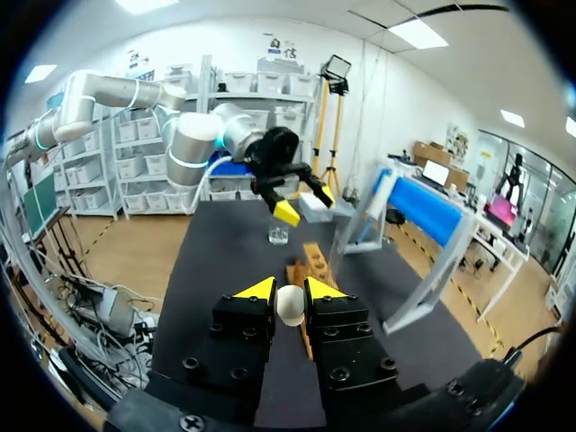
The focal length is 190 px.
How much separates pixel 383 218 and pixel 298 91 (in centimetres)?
168.5

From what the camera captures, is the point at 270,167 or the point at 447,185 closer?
the point at 270,167

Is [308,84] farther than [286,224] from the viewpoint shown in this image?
Yes

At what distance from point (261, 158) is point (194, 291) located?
32.9 cm

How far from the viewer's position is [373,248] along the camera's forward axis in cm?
57.9

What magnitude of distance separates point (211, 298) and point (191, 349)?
136 millimetres

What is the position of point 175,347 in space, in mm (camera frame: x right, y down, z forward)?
(-217, 254, 232)

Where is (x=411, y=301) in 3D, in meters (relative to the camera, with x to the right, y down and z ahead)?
(0.227, 0.171, 0.277)

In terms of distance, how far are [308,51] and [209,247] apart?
2597mm

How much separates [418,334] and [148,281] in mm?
1680

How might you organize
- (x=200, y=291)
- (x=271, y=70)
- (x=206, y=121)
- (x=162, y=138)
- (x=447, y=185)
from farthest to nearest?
1. (x=447, y=185)
2. (x=271, y=70)
3. (x=162, y=138)
4. (x=200, y=291)
5. (x=206, y=121)

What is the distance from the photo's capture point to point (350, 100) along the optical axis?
2253 millimetres

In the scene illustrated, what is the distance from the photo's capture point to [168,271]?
127.1cm

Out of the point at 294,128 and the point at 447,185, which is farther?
the point at 447,185

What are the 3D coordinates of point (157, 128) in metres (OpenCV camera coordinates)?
(-1.409, -0.863, 1.477)

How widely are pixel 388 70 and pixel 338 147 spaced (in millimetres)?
1632

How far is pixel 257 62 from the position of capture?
179.7cm

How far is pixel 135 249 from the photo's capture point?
4.549 ft

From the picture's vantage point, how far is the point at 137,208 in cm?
173.7

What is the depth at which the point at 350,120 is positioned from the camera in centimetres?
238.5

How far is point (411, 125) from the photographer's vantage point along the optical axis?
102.83 inches

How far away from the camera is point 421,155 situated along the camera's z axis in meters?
2.602

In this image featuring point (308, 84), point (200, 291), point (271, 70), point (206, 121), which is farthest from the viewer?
point (271, 70)
